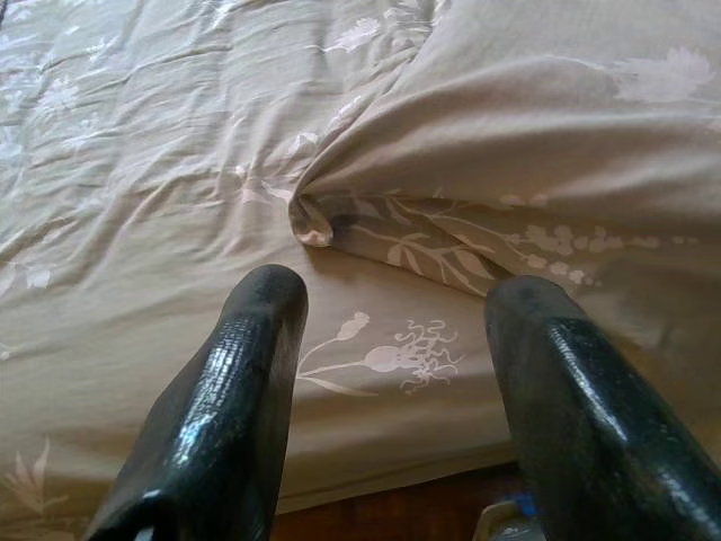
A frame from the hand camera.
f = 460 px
Query: Please give distance of the point at (23, 335) from the point at (526, 122). Measure in m.
Result: 0.490 m.
Query: Tell me the distance between the camera and the point at (551, 79). Measure in m.
Result: 0.308 m.
Query: Relative to the camera, is the point at (526, 122) nearer than the point at (205, 158)?
Result: Yes.
Query: Guess how far the point at (23, 335) is from the lens. Measure in m.
Result: 0.438 m.
Query: what depth is the point at (601, 126) at
Measure in m.
Result: 0.282 m.
Query: How far off is the point at (460, 334) from whoever took this picture, in m?
Result: 0.360 m.
Query: I'd like the distance from the camera to the point at (448, 127). Measure in m.
Result: 0.320 m.
